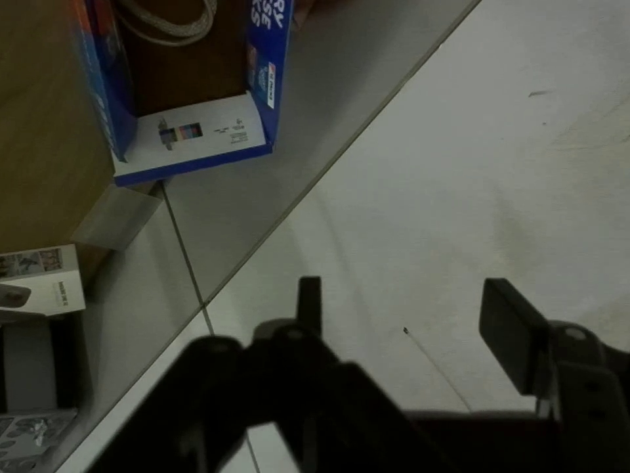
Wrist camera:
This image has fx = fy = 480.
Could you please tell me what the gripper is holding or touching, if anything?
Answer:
The gripper's jaws are open and do not appear to be holding anything.
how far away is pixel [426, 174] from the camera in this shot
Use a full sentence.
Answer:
Pixel [426, 174] is at a depth of 46.7 cm.
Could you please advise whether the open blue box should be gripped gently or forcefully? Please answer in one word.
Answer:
Gently
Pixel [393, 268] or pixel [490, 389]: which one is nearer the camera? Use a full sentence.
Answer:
Of the two, pixel [393, 268] and pixel [490, 389], the one nearest the camera is pixel [490, 389].
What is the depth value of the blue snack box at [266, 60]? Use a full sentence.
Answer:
The estimated depth of the blue snack box at [266, 60] from the camera is 46.5 cm.
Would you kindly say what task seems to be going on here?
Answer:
It isn't clear what the task is, as the open gripper is simply over a tiled surface with some boxes off to one side.
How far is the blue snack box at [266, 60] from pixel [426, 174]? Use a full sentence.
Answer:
Measured in 3D, the distance from the blue snack box at [266, 60] to pixel [426, 174] is 19.0 cm.
